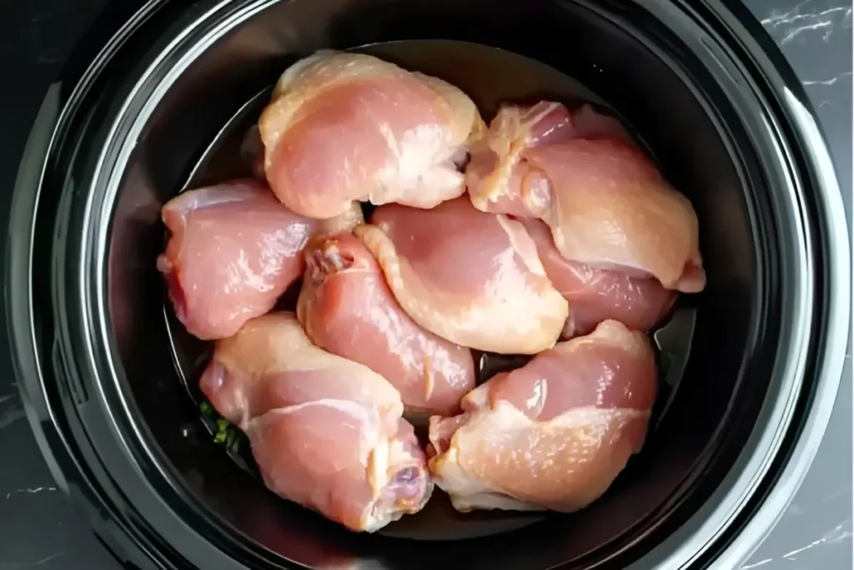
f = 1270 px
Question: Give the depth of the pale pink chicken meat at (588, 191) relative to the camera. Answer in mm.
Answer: 537 mm

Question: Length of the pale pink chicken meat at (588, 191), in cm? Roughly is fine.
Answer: 11 cm

